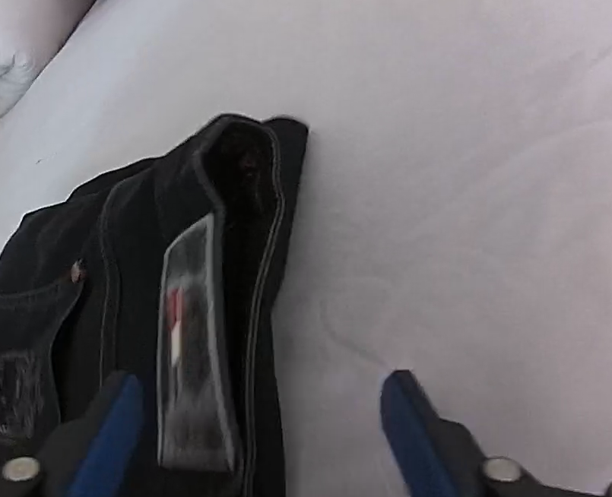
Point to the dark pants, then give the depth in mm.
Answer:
[144, 338], 194 mm

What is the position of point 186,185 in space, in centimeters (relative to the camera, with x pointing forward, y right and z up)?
(17.9, -4.6, 2.5)

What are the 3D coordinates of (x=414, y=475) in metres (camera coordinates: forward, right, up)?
(0.088, 0.023, -0.047)

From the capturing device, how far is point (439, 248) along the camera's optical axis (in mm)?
176

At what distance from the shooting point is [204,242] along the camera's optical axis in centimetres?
16.7

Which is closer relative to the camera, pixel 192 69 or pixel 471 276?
pixel 471 276

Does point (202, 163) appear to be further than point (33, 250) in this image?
No

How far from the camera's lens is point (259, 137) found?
0.631ft

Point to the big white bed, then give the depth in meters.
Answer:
[562,110], 0.171 meters

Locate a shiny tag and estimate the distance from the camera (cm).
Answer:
[193,346], 15.7 cm

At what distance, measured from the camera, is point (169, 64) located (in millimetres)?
420

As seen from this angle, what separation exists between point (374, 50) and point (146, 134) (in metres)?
0.203

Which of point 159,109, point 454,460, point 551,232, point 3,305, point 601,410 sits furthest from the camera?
point 159,109

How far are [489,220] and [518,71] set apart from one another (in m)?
0.082

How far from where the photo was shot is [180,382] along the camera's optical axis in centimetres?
15.8

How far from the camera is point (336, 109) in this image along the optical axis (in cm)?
24.5

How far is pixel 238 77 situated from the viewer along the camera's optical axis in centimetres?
32.6

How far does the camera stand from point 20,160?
1.983 feet

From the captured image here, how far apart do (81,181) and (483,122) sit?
35.6 centimetres

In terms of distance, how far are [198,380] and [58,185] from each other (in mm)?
371
